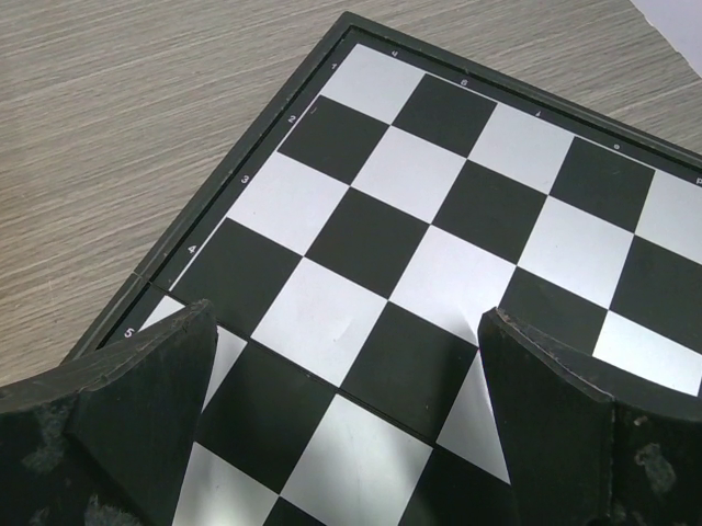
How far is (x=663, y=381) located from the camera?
0.160 meters

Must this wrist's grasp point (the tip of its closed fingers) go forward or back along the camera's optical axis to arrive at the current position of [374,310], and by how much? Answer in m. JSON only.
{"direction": "forward", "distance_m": 0.020}

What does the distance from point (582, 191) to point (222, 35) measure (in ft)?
0.650

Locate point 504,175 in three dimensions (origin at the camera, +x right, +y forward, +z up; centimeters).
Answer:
(6.3, 19.4, 3.6)

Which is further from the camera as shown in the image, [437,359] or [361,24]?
[361,24]

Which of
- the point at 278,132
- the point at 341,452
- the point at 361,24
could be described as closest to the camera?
the point at 341,452

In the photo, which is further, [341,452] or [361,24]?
[361,24]

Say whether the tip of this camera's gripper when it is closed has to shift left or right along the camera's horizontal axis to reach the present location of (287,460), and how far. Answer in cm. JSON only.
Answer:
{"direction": "left", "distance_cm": 1.8}

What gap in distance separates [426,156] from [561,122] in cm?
6.4

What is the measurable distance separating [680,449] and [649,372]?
0.121 m

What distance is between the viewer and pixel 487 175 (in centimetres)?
19.4

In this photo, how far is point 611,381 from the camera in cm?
8.6

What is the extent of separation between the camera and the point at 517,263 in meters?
0.178

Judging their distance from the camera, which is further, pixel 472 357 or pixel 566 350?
pixel 472 357

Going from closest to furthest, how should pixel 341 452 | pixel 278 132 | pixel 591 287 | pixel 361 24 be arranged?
1. pixel 341 452
2. pixel 591 287
3. pixel 278 132
4. pixel 361 24

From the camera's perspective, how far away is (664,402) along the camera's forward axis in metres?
0.073

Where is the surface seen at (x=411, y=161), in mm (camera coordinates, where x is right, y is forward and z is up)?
(25, 197, 42)

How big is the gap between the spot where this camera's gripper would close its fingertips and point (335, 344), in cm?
1.9

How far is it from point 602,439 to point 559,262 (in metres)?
0.113

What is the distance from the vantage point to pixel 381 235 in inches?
7.19

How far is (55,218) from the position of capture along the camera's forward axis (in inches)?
8.23

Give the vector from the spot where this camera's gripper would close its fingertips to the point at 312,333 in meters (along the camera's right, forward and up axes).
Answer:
(-0.012, 0.017, -0.007)

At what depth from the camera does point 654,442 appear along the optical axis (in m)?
0.063

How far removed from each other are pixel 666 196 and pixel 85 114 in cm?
26.6

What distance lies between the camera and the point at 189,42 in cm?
25.2

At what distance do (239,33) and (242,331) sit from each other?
173mm

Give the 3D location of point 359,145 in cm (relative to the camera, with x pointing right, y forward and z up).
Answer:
(0.4, 20.0, 5.0)
